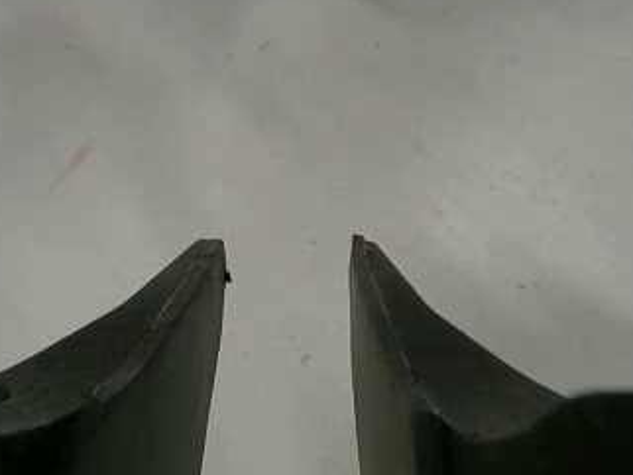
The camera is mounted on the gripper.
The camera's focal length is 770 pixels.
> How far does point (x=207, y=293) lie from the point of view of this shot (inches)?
The distance between the lens and point (x=207, y=293) is 4.9 in.
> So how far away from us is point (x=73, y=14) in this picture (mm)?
Point (x=73, y=14) is at a depth of 424 mm.
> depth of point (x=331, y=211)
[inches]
Point (x=331, y=211) appears at a camera distance of 10.6 in.
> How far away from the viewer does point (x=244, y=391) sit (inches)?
From the lens, point (x=244, y=391) is about 10.0 in away.
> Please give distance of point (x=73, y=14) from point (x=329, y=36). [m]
From point (x=73, y=14) to point (x=329, y=36) it is 0.189 m.
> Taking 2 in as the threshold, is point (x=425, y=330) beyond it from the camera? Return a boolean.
True
